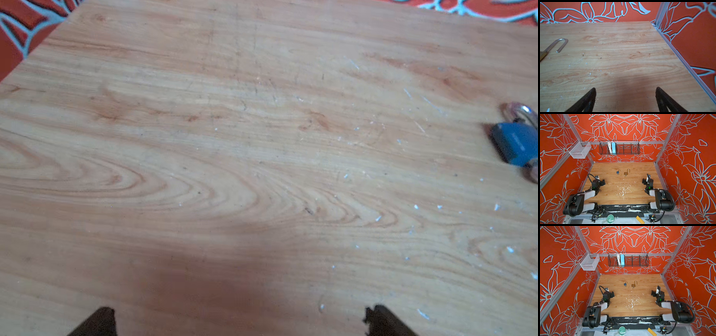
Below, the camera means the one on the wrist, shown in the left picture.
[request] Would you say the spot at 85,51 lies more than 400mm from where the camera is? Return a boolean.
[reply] False
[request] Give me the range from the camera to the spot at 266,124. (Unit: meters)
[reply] 0.232m
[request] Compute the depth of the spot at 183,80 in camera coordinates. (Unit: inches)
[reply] 9.8in
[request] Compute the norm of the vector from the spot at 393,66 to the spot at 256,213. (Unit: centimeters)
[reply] 23.3cm
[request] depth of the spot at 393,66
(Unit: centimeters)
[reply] 30.7cm
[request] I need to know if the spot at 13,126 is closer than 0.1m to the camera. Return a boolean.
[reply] False
